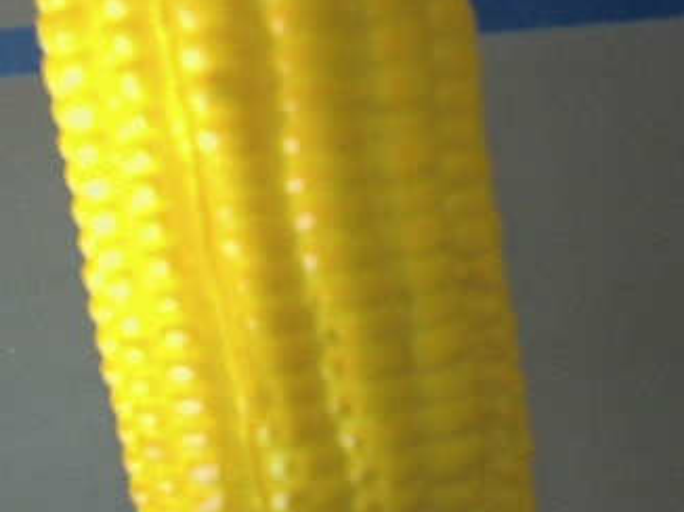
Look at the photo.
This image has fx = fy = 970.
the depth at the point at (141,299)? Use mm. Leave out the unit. 104
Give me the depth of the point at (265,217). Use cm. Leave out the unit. 10
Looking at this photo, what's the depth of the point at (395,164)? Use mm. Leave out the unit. 102
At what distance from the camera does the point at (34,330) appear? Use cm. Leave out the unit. 19
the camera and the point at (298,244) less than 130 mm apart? yes
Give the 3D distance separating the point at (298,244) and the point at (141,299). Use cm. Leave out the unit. 2
